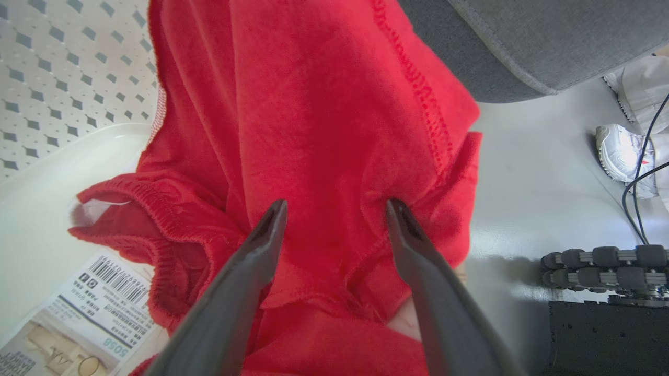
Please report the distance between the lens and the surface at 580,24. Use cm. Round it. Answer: 17
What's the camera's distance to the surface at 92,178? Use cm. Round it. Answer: 17
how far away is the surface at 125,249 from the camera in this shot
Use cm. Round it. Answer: 17
